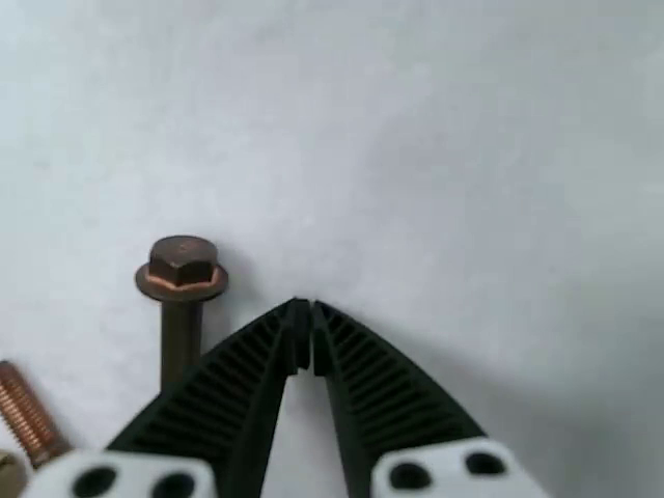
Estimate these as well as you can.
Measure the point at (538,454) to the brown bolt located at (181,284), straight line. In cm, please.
~11.5 centimeters
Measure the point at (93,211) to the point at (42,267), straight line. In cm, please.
~2.8 centimeters
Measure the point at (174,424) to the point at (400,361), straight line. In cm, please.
~4.9 centimeters
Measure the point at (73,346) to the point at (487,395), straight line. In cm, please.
~13.1 centimeters
